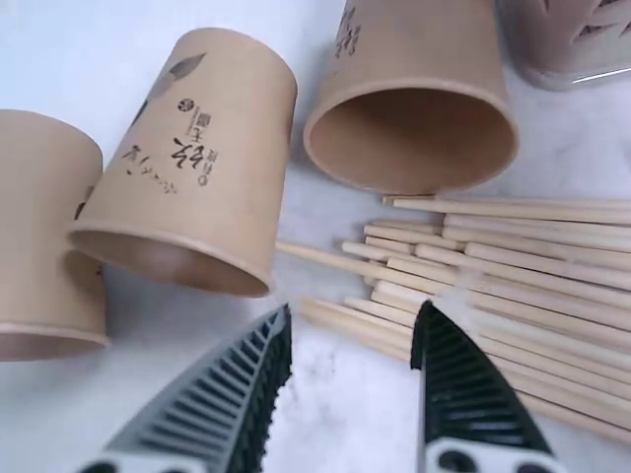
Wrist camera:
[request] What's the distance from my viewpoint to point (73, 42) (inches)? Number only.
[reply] 9.4
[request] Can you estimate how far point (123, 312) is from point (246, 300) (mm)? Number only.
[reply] 57
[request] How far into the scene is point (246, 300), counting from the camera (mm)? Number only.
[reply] 194
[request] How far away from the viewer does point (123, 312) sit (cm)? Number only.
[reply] 20.1
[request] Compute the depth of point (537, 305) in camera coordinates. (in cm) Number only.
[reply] 17.1
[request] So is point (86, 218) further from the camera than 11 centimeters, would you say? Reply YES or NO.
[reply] YES
